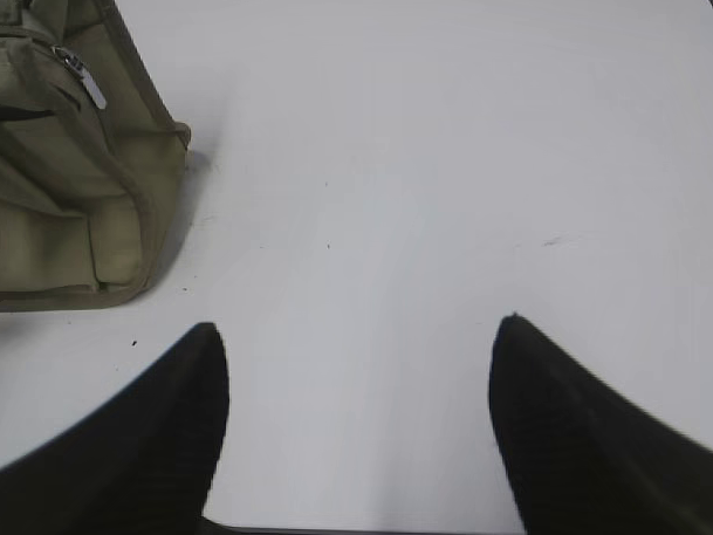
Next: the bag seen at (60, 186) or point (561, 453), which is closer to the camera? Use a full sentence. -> Between the bag seen at (60, 186) and point (561, 453), the one more in the foreground is point (561, 453).
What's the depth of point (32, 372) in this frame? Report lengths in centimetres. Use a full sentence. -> Point (32, 372) sits 36.6cm from the camera.
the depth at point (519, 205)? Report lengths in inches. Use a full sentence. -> The range from the camera to point (519, 205) is 15.6in.
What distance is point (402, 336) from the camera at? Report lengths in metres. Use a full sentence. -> Point (402, 336) lies at roughly 0.355m from the camera.
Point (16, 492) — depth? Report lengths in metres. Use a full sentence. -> The distance between the lens and point (16, 492) is 0.067m.
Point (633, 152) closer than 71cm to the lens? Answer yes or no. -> Yes.
